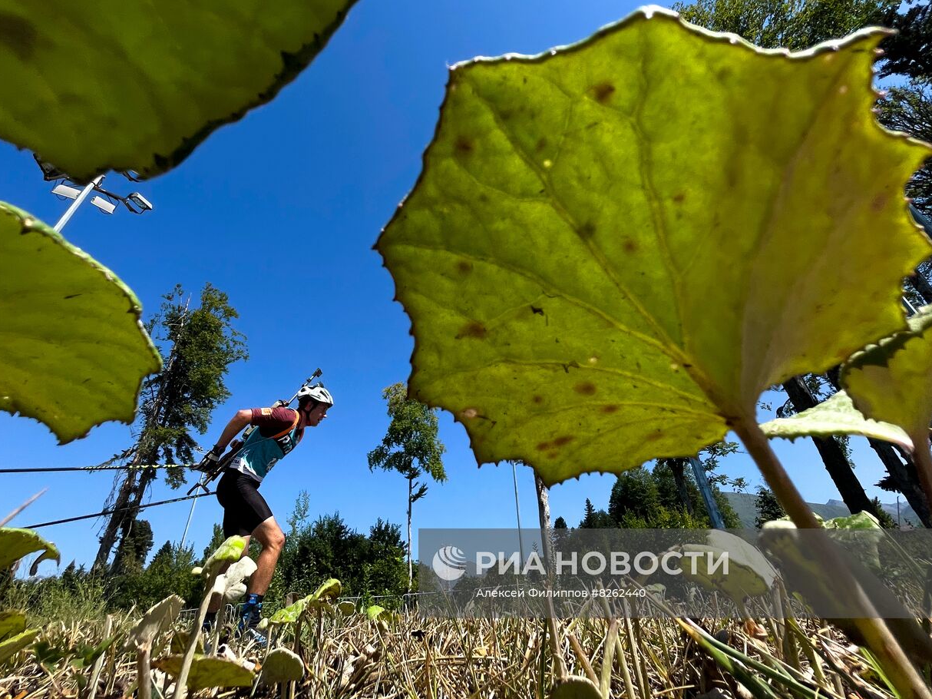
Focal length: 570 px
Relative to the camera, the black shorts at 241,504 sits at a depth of 11.7ft.
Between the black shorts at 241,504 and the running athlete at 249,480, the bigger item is the running athlete.
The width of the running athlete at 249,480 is 1.3ft.
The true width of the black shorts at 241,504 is 0.9ft.
